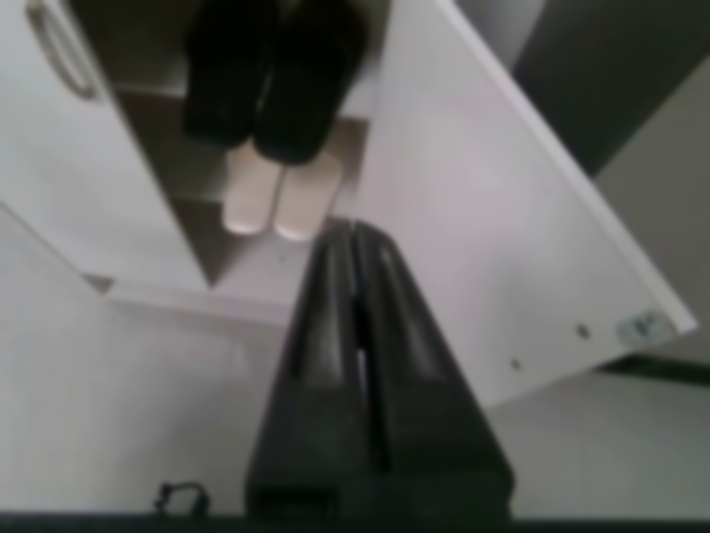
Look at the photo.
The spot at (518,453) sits 43.4 inches from the camera.
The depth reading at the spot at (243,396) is 43.8 inches.
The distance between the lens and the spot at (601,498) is 42.3 inches.
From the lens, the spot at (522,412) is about 45.0 inches away.
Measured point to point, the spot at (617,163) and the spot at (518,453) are 32.4 inches apart.
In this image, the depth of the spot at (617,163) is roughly 18.4 inches.
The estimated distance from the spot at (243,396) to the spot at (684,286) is 34.2 inches.
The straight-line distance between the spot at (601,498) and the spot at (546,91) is 35.3 inches.
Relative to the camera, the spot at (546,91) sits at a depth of 24.3 inches.
